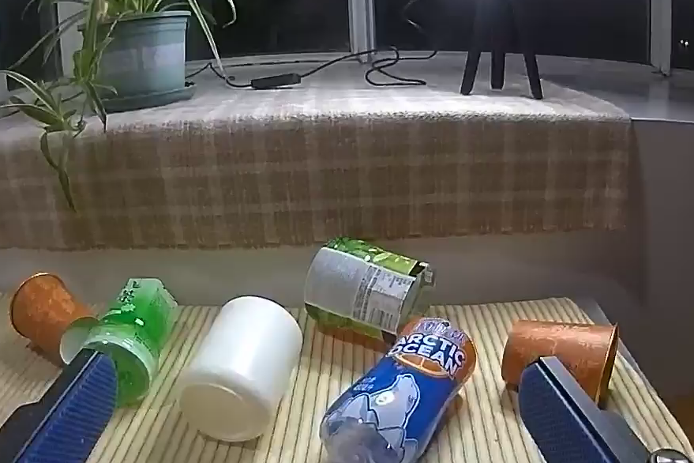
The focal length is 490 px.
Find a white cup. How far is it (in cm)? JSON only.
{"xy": [233, 384], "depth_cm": 29.9}
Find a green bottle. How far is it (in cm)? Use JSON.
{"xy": [136, 323], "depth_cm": 37.5}
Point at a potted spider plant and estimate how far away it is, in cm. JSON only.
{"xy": [133, 20], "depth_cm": 52.8}
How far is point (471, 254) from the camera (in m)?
0.49
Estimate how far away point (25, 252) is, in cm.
51.2
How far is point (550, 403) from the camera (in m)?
0.09
